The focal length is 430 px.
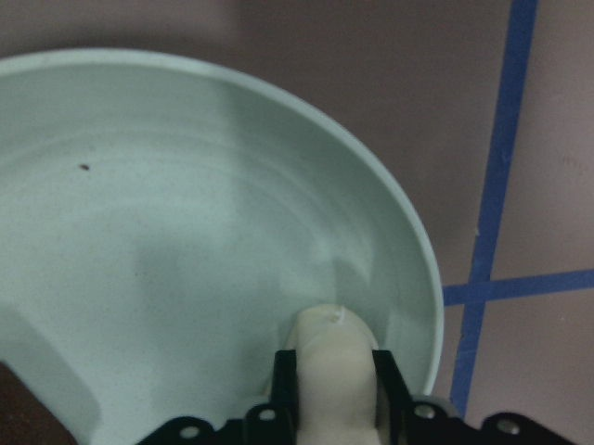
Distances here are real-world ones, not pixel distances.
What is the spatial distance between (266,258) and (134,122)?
6.2 centimetres

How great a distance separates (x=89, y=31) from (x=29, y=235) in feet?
0.211

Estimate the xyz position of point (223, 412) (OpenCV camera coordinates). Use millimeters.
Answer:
(-31, 76, 172)

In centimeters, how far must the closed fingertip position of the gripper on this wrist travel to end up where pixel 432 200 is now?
7.6

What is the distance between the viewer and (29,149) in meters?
0.121

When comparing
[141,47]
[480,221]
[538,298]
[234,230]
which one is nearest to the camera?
[141,47]

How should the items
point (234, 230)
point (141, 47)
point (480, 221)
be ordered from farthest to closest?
point (480, 221), point (234, 230), point (141, 47)

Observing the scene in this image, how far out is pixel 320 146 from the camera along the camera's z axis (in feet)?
0.409

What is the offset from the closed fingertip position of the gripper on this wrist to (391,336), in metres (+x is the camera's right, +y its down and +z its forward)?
(0.022, -0.015, 0.001)

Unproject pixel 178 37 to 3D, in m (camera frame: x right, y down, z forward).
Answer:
(-0.036, -0.054, 0.124)

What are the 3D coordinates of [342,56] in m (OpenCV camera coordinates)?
(0.013, -0.052, 0.136)

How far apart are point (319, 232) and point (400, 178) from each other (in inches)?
1.39

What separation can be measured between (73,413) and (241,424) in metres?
0.086

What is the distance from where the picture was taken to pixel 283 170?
0.137 metres

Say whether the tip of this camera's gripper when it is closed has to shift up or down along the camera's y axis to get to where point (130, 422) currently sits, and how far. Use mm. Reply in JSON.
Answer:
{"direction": "down", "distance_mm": 19}

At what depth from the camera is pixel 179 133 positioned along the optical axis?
0.419ft

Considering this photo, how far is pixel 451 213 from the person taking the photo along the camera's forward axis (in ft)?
0.539

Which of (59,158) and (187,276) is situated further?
(187,276)

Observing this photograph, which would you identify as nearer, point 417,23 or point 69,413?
point 417,23

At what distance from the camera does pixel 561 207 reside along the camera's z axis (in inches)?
6.83

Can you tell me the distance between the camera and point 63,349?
0.490ft

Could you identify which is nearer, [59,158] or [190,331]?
[59,158]

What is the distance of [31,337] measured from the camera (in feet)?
0.476

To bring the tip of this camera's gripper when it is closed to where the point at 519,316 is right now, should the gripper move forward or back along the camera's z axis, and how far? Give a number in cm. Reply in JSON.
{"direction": "forward", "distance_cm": 3.0}

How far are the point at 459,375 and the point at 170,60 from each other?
177mm

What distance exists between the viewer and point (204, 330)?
15.8 cm

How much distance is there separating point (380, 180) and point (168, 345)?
0.097 m
